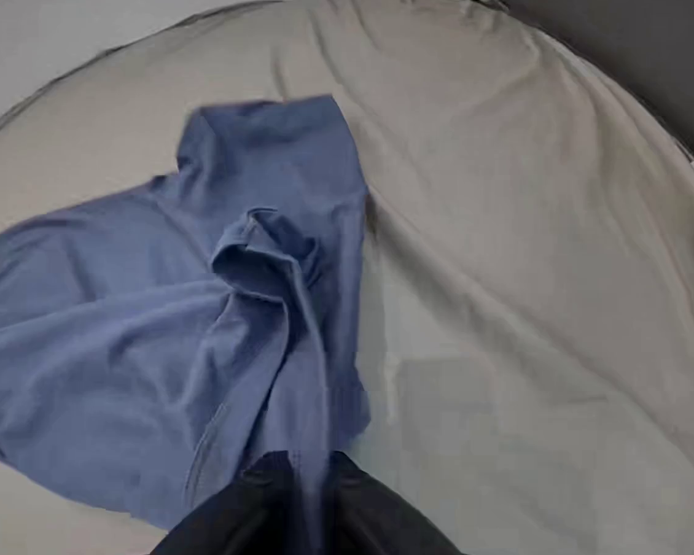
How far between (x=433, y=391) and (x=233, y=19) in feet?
3.35

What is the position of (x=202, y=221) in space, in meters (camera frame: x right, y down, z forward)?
(-0.115, -0.047, 0.264)

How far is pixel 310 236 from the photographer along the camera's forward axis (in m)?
0.23

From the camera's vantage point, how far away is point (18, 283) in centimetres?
25.9

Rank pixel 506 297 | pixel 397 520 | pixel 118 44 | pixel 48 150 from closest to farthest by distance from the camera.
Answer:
pixel 397 520, pixel 506 297, pixel 48 150, pixel 118 44

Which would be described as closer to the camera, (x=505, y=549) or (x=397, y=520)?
(x=397, y=520)

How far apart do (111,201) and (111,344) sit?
188mm

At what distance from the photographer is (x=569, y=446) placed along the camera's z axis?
0.16 m

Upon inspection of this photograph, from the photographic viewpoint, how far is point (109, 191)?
0.33 m

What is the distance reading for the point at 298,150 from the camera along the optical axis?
0.996 ft

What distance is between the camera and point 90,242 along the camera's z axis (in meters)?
0.28

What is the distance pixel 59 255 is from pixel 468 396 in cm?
38.0

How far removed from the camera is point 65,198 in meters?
0.34

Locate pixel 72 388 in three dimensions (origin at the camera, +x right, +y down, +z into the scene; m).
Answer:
(-0.194, 0.075, 0.187)

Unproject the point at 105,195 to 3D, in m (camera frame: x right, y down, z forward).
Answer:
(-0.265, -0.099, 0.322)

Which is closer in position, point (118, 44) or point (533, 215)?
point (533, 215)

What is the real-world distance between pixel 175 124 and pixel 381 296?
0.37 meters

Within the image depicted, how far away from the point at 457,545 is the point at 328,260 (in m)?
0.18

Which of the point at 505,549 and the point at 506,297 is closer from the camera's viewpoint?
the point at 505,549

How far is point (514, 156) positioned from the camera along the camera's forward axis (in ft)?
0.97

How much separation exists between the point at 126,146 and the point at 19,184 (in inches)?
10.72

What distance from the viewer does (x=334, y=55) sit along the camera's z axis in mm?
467

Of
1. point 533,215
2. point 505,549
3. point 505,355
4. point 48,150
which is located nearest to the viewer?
point 505,549
